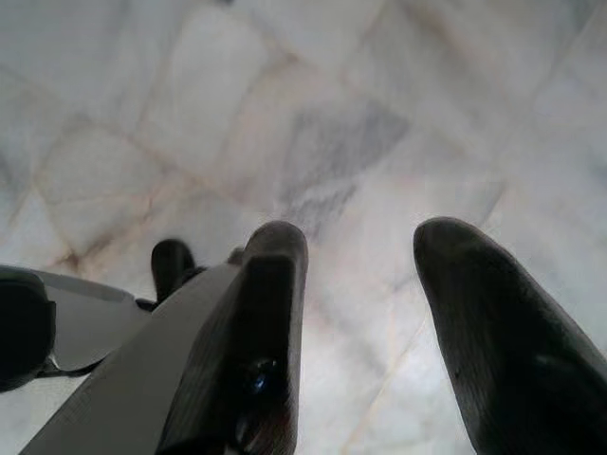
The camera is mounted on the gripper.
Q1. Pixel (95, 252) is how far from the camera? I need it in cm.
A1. 61.7 cm or so.

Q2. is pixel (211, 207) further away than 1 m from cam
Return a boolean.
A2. false

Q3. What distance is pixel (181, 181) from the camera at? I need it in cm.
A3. Around 61.4 cm.

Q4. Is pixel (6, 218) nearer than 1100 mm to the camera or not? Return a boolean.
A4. true

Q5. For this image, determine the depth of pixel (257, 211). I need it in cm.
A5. That's 61.2 cm.

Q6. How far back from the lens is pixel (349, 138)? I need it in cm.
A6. 60.7 cm.

